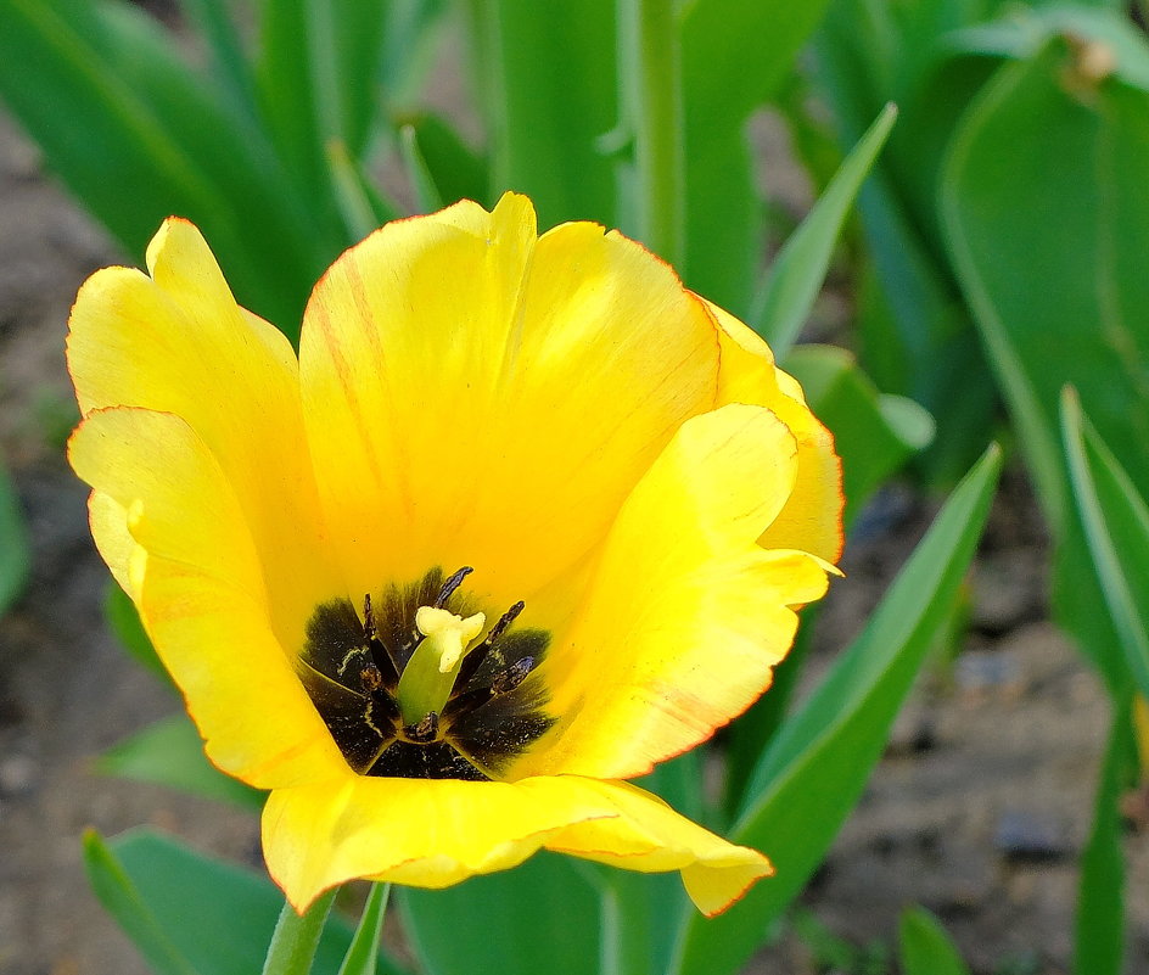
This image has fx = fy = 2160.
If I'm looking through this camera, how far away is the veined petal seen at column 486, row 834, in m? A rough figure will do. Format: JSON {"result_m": 0.19}
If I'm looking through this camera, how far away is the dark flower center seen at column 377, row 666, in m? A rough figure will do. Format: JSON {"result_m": 0.25}
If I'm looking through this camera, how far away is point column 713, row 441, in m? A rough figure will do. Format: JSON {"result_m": 0.22}
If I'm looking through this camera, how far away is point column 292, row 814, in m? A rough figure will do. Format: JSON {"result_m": 0.20}
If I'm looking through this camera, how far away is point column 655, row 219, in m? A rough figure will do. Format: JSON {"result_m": 0.28}
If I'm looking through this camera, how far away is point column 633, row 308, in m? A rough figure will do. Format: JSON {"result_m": 0.23}
